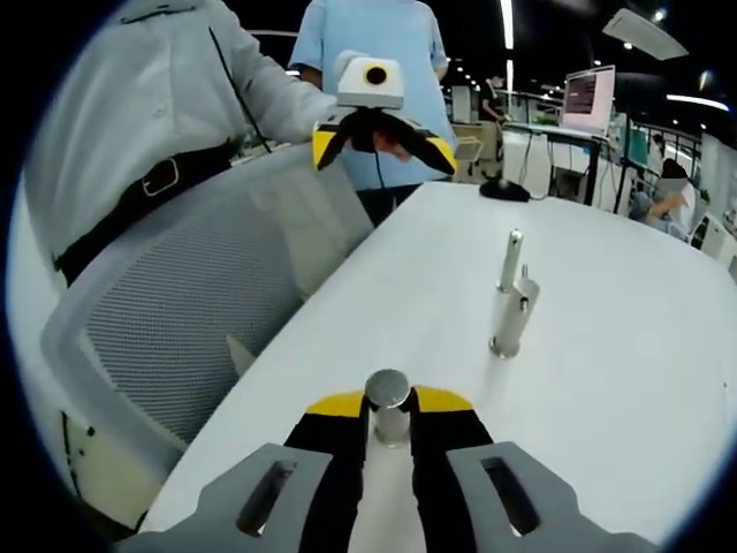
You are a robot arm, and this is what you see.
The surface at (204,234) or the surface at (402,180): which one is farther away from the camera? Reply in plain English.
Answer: The surface at (402,180), it's more distant.
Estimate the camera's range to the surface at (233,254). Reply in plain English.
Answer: I'd estimate 8.9 inches.
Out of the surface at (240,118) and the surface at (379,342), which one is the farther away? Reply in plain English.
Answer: The surface at (240,118) lies farther out.
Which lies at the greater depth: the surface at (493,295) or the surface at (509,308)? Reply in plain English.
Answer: That's the surface at (493,295).
